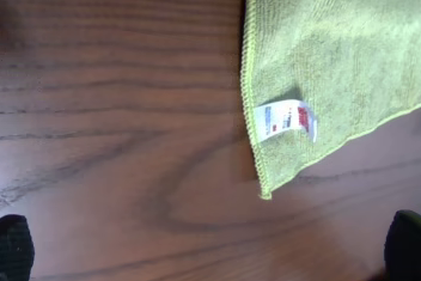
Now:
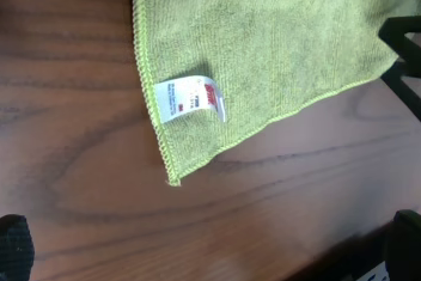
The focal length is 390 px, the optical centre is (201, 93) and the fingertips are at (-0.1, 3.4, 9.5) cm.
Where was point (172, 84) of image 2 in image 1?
[269, 107]
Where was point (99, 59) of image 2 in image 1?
[210, 86]
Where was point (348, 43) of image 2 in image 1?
out of view
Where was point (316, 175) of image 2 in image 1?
[385, 189]
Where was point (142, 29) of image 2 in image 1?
[250, 60]
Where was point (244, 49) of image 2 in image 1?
[331, 74]
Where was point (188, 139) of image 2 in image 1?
[279, 157]
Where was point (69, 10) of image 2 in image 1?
[191, 45]
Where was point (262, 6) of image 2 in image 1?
[348, 34]
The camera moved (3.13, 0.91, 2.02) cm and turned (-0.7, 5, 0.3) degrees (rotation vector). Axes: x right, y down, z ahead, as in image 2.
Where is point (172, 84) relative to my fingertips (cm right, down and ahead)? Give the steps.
In image 1: (269, 107)
Lens distortion: small
Without the rotation = (269, 107) rotated by (0.7, -5, -0.3) degrees = (234, 102)
Disparity in x = 234 - 172 = 62 px
Pixels from centre = 234 - 201 = 33 px
Depth = (focal length · move right - pixels from centre · move ahead) / disparity = (390 · 3.13 - 33 · 2.02) / 62 = (1220.7 - 66.66) / 62 = 1154.04 / 62 = 18.6 cm
Right of the camera = (x - centre x) · depth / focal length = (172 - 201) · 18.6 / 390 = -1.4 cm
Down from the camera = (y - centre y) · depth / focal length = (84 - 93) · 18.6 / 390 = -0.4 cm
From the fingertips = (right, down, depth) - fingertips = (-1.4, -0.4, 18.6) - (-0.1, 3.4, 9.5) = (-1.3, -3.8, 9.1) cm
If I closed now, would that point be between the fingertips? no
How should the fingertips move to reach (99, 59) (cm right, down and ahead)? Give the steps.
In image 1: (210, 86)
Lens distortion: small
Without the rotation = (210, 86) rotated by (0.7, -5, -0.3) degrees = (176, 81)
Disparity in x = 176 - 99 = 77 px
Pixels from centre = 176 - 201 = -25 px
Depth = (focal length · move right - pixels from centre · move ahead) / disparity = (390 · 3.13 - (-25) · 2.02) / 77 = (1220.7 - (-50.5)) / 77 = 1271.2 / 77 = 16.5 cm
Right of the camera = (x - centre x) · depth / focal length = (99 - 201) · 16.5 / 390 = -4.3 cm
Down from the camera = (y - centre y) · depth / focal length = (59 - 93) · 16.5 / 390 = -1.4 cm
From the fingertips = (right, down, depth) - fingertips = (-4.3, -1.4, 16.5) - (-0.1, 3.4, 9.5) = (-4.2, -4.8, 7.0) cm
If I closed now, would that point be between the fingertips? no
